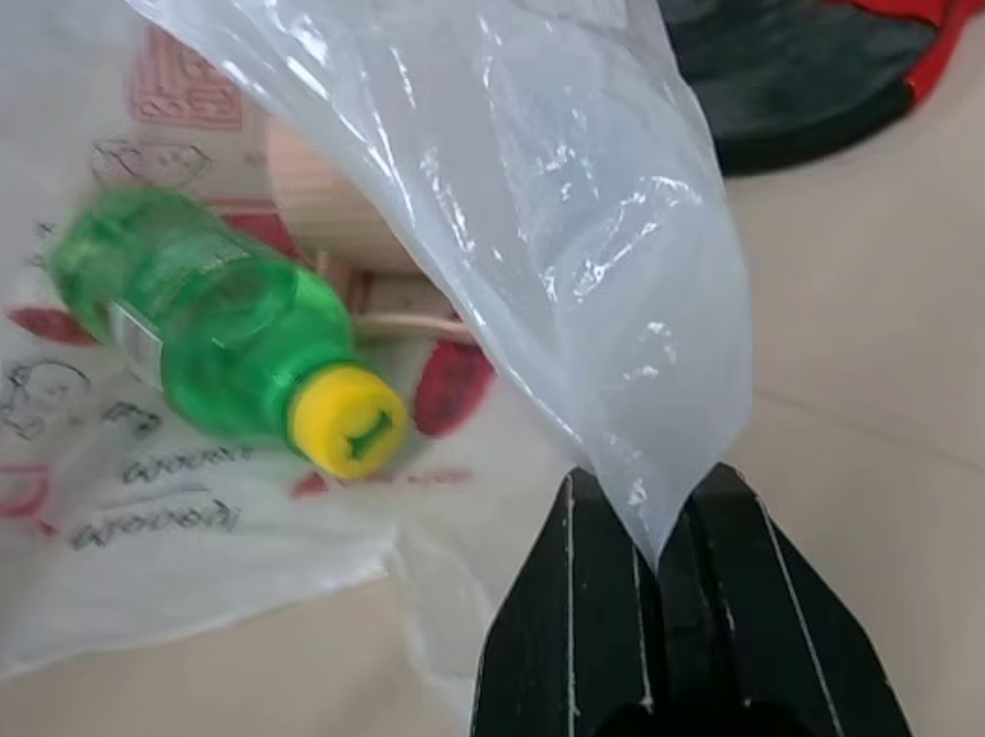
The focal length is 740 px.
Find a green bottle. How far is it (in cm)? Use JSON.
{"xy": [216, 317], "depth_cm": 19.8}
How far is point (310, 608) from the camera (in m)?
0.20
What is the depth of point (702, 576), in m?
0.07
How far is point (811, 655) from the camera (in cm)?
6.1
